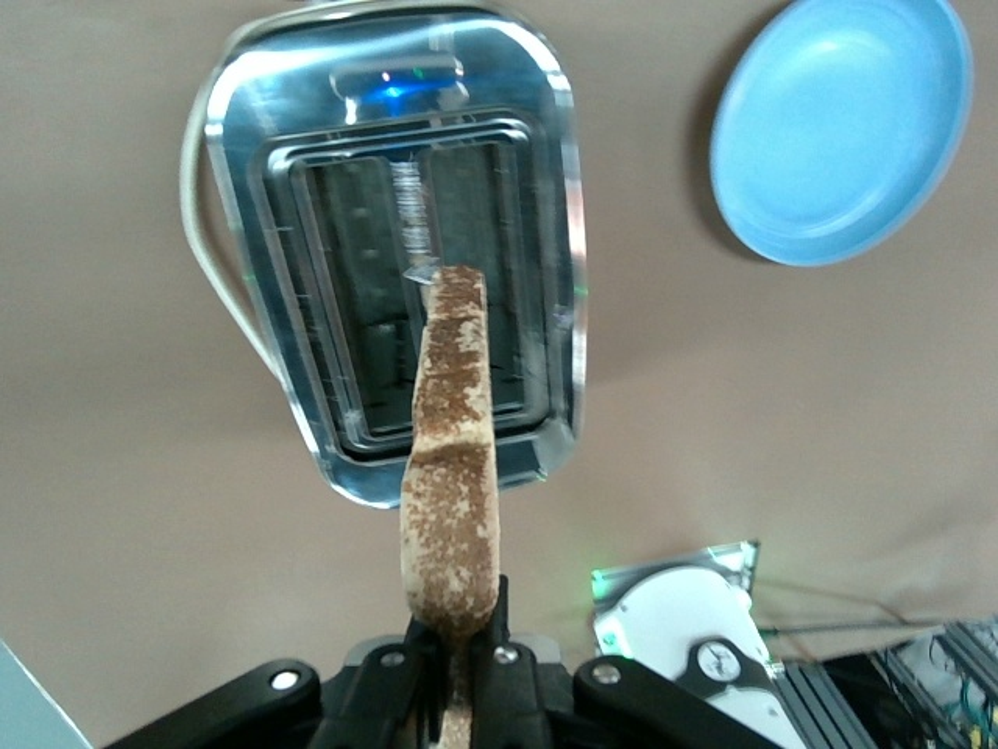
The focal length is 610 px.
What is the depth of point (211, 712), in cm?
10.1
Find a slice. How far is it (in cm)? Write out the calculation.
Position in the image: (449, 454)
Endpoints: (401, 507), (498, 507)
Size in the image = 498 - 401 = 97 px
Real size ≈ 2.0 cm
Depth = focal length · real size / size in the image = 610 · 2.0 / 97 = 12.6 cm
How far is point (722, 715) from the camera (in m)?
0.099
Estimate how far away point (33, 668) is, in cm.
60.2
